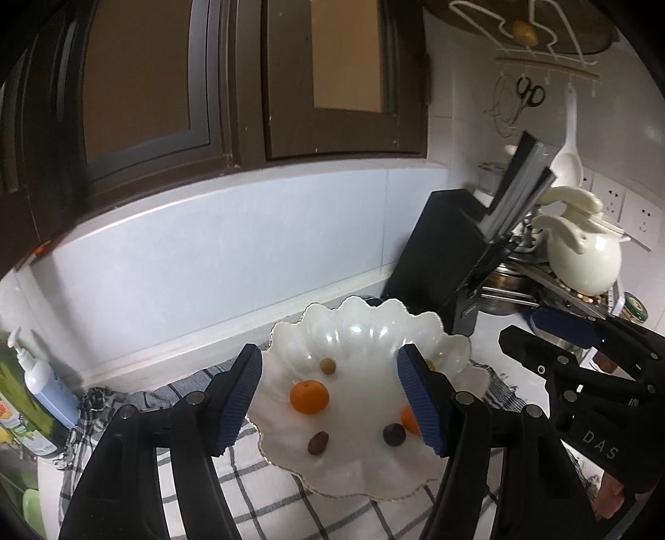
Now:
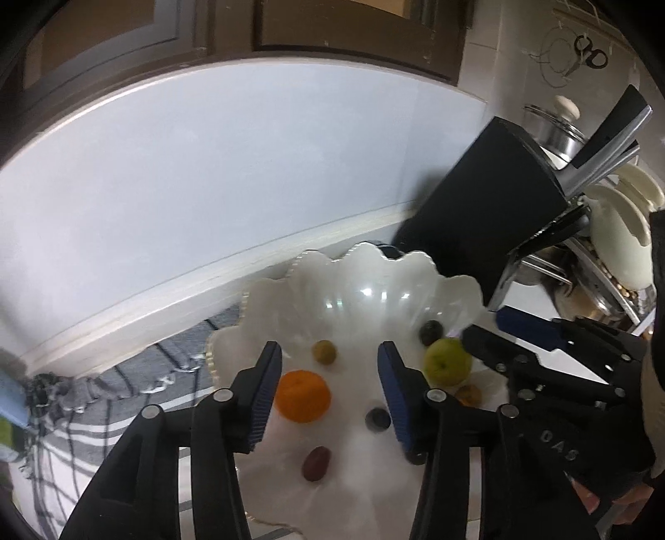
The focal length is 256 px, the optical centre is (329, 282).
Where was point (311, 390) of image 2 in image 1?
[316, 393]
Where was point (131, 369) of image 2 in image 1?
[183, 386]
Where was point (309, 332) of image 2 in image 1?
[316, 357]
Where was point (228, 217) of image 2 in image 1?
[259, 282]
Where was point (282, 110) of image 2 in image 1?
[290, 210]
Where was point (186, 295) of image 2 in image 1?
[229, 334]
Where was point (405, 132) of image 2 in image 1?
[380, 211]
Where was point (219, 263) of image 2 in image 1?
[253, 313]
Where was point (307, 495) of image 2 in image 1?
[311, 463]
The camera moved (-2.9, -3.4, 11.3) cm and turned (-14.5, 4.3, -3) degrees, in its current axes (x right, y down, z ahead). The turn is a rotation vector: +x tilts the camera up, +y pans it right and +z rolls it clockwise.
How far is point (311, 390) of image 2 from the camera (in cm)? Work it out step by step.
Same point in image 1: (316, 393)
Lens distortion: too large to triangulate
Depth by eye ≈ 18.6 cm
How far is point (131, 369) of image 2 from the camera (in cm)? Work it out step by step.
Same point in image 1: (183, 386)
Lens distortion: too large to triangulate
Depth by eye ≈ 20.5 cm
